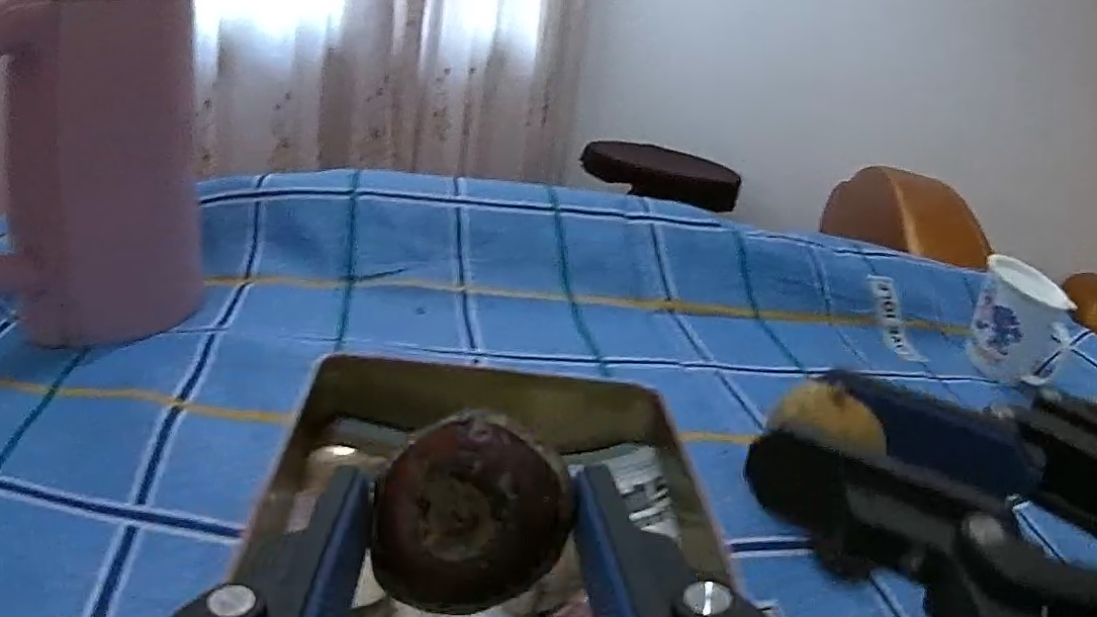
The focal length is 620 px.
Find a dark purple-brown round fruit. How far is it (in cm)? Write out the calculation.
Location: (470, 513)
Edges: (381, 480), (561, 555)
Size in the image = √((561 - 381)² + (555 - 480)²) = 195 px
Actual size ≈ 3.7 cm
Depth = focal length × actual size / size in the image = 620 × 3.7 / 195 = 11.8 cm
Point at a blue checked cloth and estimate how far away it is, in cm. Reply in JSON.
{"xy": [385, 263], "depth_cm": 43.2}
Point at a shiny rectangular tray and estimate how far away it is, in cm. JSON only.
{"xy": [487, 383], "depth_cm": 26.1}
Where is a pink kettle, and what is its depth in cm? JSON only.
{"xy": [74, 162], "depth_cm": 27.5}
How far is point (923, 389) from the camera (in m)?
0.380
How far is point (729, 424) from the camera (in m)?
0.319
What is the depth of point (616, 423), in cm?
26.7
